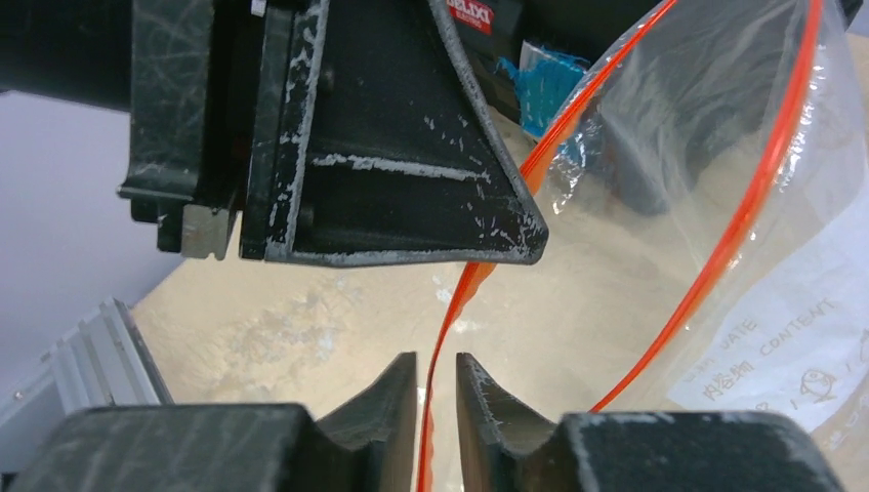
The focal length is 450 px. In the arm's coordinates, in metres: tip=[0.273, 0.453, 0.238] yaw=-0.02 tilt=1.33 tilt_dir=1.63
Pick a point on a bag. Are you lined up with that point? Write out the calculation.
Bag: pixel (689, 181)
Where the gripper would land if lowered vertically: (526, 460)
Error right in the picture: about 0.169 m
Error up in the picture: about 0.212 m
Picture right, in the arm's axes = (cos(yaw), sin(yaw)) = (cos(-0.02), sin(-0.02)) = (1.000, -0.020)
Picture up, in the arm's axes = (-sin(yaw), cos(yaw)) = (0.020, 1.000)
Move = error right * picture right + error up * picture up = 0.169 * (1.000, -0.020) + 0.212 * (0.020, 1.000) = (0.173, 0.209) m
Target = tip + move = (0.273, 0.453) + (0.173, 0.209) = (0.446, 0.662) m
Length of the move = sqrt(0.173^2 + 0.209^2) = 0.271 m
Lined up (within 0.02 m)? 0.271 >= 0.02, so no
